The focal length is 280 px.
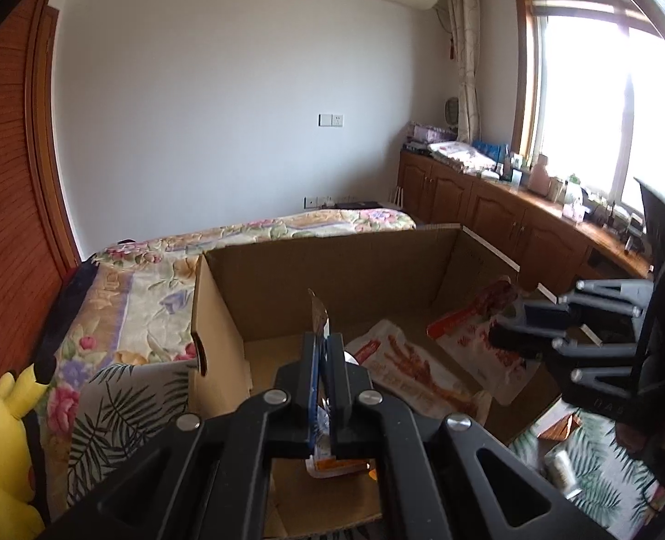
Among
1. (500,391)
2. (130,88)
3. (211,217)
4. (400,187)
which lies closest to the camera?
(500,391)

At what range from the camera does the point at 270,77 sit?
1.435 meters

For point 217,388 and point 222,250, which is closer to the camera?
point 217,388

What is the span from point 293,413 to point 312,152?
194.8 centimetres

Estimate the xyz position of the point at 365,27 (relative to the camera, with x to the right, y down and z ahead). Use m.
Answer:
(0.240, -1.663, 1.402)

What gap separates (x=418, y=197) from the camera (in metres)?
1.948

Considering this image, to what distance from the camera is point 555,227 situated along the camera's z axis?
986mm

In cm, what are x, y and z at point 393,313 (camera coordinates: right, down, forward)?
(8.1, 5.7, 36.4)

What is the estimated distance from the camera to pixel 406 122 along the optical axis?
1.910 meters

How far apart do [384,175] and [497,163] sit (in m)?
0.900

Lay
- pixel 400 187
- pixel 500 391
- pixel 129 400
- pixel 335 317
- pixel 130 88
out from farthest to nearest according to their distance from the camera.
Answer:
pixel 400 187 > pixel 130 88 > pixel 335 317 > pixel 129 400 > pixel 500 391

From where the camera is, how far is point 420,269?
13.38 inches

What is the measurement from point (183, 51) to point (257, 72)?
1.651 feet

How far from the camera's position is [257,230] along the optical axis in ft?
3.710

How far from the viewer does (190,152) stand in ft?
4.964

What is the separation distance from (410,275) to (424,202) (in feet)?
5.644

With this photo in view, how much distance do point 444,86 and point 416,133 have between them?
573 millimetres

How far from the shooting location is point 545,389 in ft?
0.649

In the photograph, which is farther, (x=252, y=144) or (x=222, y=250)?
(x=252, y=144)

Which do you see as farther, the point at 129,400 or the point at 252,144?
the point at 252,144

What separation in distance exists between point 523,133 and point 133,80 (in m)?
2.458

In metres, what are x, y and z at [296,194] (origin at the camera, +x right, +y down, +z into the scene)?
(-0.257, -0.538, 1.949)

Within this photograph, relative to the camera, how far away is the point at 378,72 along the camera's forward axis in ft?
5.340
